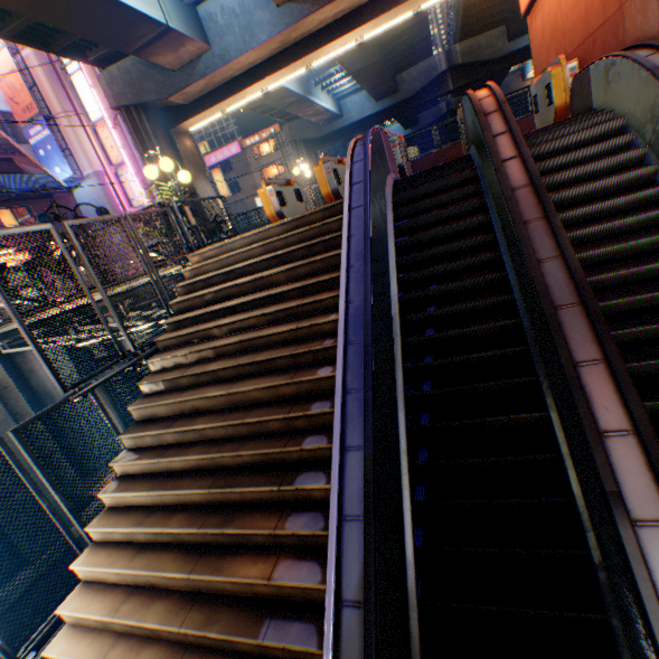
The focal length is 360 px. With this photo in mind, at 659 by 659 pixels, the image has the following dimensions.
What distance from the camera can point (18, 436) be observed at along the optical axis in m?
4.65

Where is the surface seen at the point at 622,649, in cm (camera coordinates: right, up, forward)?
(208, -227, 249)

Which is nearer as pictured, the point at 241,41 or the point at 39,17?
the point at 39,17

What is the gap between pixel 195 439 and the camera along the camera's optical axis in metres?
5.14

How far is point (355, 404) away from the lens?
11.3ft

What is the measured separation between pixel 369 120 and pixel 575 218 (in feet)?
118

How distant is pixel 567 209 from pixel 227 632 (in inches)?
253

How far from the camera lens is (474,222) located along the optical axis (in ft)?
17.5

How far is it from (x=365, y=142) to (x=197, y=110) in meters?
15.9

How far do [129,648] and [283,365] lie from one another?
11.6 ft

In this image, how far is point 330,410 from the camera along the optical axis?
166 inches

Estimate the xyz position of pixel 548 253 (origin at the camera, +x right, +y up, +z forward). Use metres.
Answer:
(2.12, 0.73, 3.43)

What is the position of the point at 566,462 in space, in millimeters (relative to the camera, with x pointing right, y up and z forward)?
(2147, -1205, 3197)

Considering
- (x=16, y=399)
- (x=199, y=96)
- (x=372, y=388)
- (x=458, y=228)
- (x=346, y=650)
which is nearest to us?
(x=346, y=650)

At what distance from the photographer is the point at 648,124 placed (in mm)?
4552

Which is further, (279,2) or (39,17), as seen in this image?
(279,2)

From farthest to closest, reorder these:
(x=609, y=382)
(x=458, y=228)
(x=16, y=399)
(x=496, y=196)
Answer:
(x=16, y=399), (x=458, y=228), (x=496, y=196), (x=609, y=382)

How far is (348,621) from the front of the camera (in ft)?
8.34

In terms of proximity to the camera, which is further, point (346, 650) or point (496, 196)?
point (496, 196)

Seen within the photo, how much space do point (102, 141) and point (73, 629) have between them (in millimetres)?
35692

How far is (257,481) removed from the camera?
4.20 metres

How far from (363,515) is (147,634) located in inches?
125

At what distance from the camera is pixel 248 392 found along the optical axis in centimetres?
498
